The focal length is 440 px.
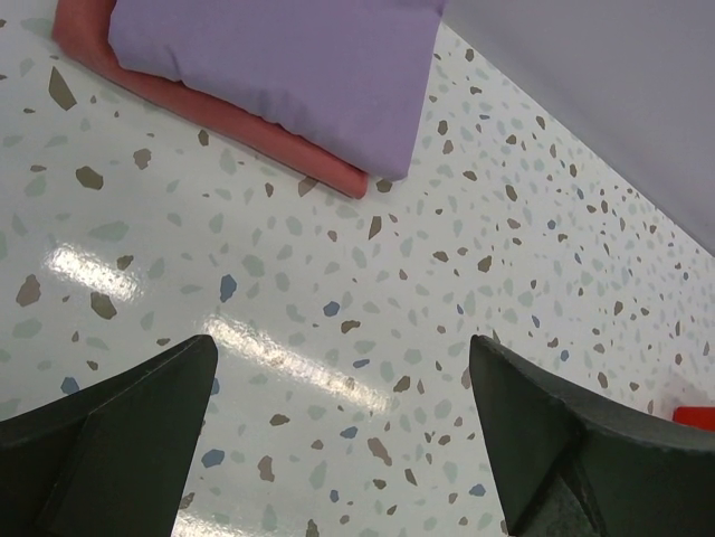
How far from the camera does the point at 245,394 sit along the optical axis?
0.33m

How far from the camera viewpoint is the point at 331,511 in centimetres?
34.1

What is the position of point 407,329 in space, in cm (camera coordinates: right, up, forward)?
(4.0, -5.3, 40.6)

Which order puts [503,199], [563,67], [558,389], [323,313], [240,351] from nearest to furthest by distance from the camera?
1. [558,389]
2. [240,351]
3. [323,313]
4. [503,199]
5. [563,67]

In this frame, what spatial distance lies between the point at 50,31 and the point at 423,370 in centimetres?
39.9

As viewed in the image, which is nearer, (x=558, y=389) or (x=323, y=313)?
(x=558, y=389)

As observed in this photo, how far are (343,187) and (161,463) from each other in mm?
304

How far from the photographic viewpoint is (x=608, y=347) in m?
0.54

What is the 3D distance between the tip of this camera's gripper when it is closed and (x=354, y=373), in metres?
0.23

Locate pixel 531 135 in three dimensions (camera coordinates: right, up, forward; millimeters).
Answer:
(210, 172, 546)

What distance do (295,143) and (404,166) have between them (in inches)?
3.78

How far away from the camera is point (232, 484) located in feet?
1.02

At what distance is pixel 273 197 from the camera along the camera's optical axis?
369 millimetres

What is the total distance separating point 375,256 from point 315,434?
0.16 metres

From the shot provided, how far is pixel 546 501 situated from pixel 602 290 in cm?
53.8

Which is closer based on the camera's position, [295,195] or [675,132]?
[295,195]

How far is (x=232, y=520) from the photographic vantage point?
307mm

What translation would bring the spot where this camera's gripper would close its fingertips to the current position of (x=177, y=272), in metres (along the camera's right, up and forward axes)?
(-0.131, 0.024, 0.174)

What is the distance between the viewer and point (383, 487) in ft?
1.20

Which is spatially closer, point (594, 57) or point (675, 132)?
point (594, 57)

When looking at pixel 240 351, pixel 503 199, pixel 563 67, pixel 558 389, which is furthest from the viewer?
pixel 563 67

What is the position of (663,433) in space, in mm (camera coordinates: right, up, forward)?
(47, -26, 68)

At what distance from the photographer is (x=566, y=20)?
1.626 ft

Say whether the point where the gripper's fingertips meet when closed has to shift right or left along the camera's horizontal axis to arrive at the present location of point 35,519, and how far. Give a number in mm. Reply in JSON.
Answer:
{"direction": "left", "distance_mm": 42}

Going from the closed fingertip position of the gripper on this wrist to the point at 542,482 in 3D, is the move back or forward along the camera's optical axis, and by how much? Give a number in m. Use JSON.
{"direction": "back", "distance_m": 0.058}

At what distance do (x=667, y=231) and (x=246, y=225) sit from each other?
0.63 meters

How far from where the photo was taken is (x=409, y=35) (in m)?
0.40
